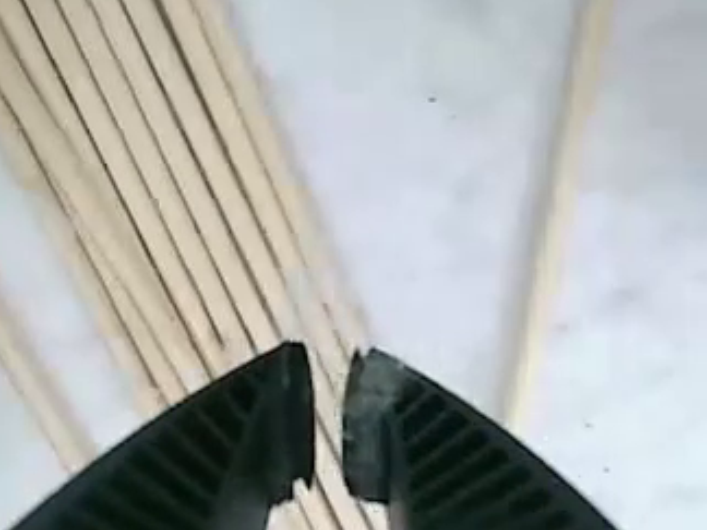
From where the picture was taken, point [310, 293] is about 23 centimetres away.
From the lens, point [616, 236] is about 23 centimetres away.
Point [598, 271] lies at roughly 23 centimetres from the camera.
A string stretched from point [598, 271] to point [566, 437] would measure 5 centimetres.
The Euclidean distance from point [413, 345] to point [60, 302] measures 8 centimetres.
The distance between the lens and point [413, 345] is 24 centimetres.
